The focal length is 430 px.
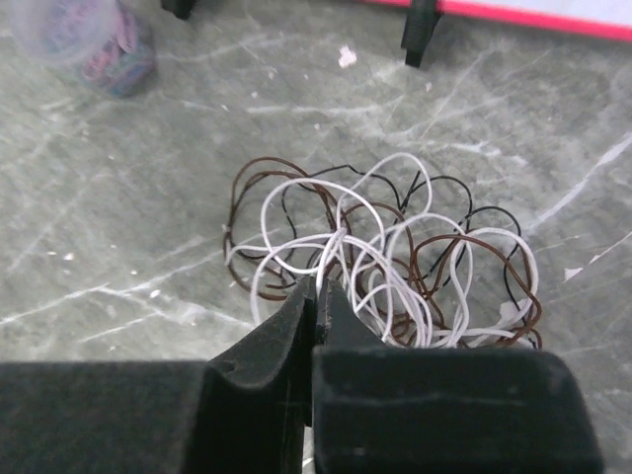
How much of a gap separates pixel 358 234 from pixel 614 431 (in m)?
0.172

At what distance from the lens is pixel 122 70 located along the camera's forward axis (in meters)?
0.269

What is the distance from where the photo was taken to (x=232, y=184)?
0.270 m

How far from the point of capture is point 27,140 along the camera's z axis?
304 mm

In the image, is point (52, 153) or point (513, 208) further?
point (52, 153)

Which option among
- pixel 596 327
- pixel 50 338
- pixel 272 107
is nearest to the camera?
pixel 596 327

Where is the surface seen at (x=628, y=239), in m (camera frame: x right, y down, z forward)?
(0.169, 0.001, 0.221)

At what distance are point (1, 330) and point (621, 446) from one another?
0.384 metres

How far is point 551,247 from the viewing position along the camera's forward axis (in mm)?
229

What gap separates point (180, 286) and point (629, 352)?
0.850ft

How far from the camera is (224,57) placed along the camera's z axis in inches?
10.92

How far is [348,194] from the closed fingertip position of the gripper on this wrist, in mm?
115

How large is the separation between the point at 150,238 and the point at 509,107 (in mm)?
232

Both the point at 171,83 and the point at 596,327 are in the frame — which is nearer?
the point at 596,327

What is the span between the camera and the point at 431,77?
24.9 cm

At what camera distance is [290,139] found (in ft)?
0.868

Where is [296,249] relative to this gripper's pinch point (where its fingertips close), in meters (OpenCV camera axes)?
(-0.014, -0.011, 0.110)

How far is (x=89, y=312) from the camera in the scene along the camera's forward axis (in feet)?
0.934

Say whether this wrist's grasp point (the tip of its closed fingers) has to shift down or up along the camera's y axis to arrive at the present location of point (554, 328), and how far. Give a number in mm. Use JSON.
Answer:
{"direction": "down", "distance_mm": 32}

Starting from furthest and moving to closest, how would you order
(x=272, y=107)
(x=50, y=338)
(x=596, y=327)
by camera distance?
(x=50, y=338) → (x=272, y=107) → (x=596, y=327)

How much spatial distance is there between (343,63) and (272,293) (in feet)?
0.481

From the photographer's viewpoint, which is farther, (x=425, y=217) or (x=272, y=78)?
(x=272, y=78)

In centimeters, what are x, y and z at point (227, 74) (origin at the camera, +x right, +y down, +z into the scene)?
(-5.6, -10.4, 27.6)

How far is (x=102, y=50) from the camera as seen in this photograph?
0.250 meters

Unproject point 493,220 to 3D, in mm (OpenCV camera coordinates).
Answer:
(100, -9, 237)

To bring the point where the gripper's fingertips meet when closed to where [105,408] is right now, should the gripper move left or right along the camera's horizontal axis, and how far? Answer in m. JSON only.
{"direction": "left", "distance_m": 0.018}

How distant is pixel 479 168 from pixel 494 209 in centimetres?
2.5
